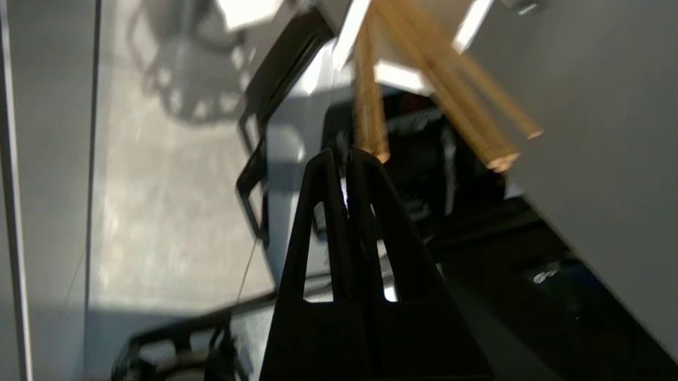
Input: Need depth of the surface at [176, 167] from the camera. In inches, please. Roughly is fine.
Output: 38 inches
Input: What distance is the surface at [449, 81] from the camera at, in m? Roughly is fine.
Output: 0.27 metres
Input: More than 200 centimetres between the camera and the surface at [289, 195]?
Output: no
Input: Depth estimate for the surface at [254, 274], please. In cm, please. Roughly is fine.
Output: 120 centimetres
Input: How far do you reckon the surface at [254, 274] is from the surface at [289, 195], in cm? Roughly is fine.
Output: 53 centimetres
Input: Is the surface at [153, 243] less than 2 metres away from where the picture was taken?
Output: yes
